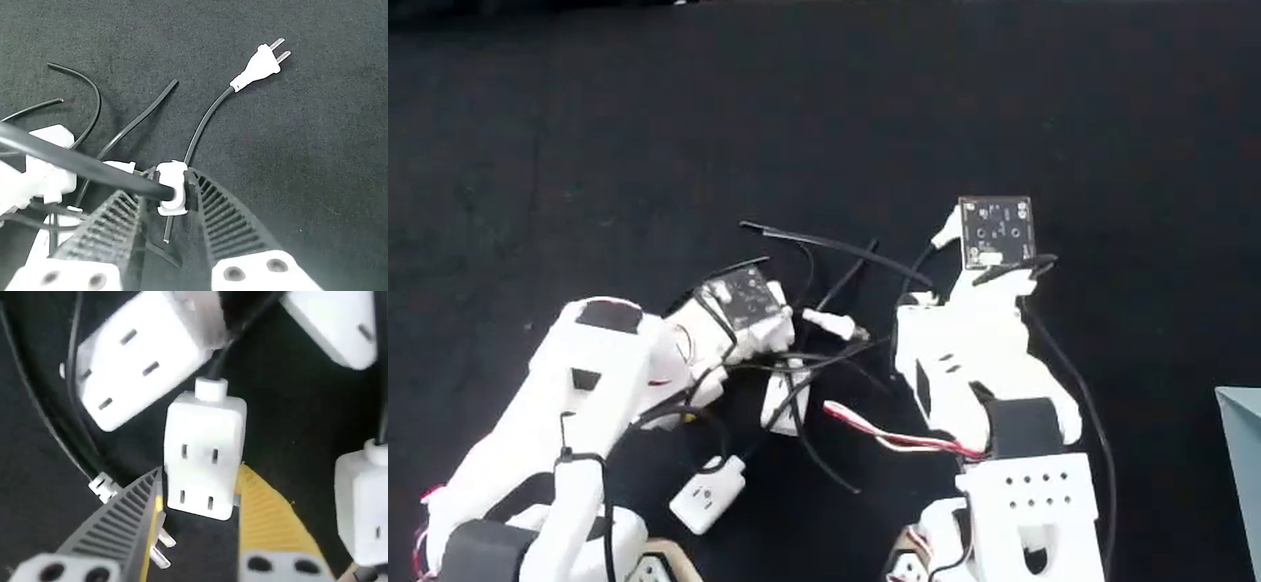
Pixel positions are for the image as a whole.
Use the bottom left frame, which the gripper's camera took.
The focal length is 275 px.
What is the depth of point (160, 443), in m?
0.128
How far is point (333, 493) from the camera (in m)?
0.129
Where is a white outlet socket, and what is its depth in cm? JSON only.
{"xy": [205, 443], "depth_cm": 10.5}
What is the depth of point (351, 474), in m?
0.112
